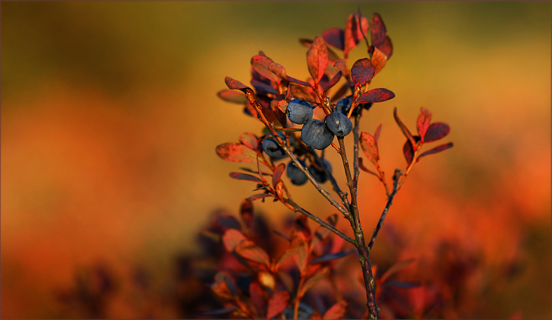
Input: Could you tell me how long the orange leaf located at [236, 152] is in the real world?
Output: 1.3 centimetres
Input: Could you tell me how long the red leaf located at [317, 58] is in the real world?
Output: 1.2 centimetres
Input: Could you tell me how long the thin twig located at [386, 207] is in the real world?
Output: 2.6 centimetres
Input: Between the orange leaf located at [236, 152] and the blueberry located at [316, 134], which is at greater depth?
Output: The orange leaf
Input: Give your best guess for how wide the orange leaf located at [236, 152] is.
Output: 0.6 centimetres
